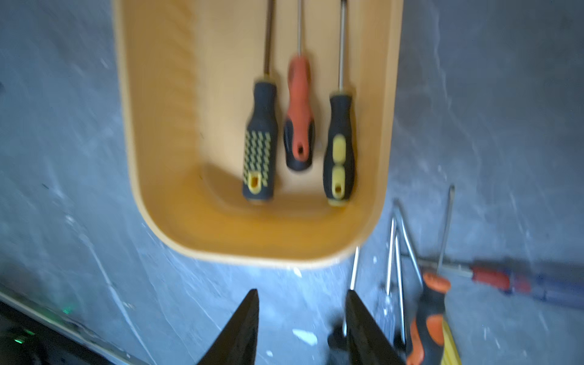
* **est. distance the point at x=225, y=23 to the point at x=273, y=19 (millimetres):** 43
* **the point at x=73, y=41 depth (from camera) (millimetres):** 198
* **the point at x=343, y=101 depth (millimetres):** 164
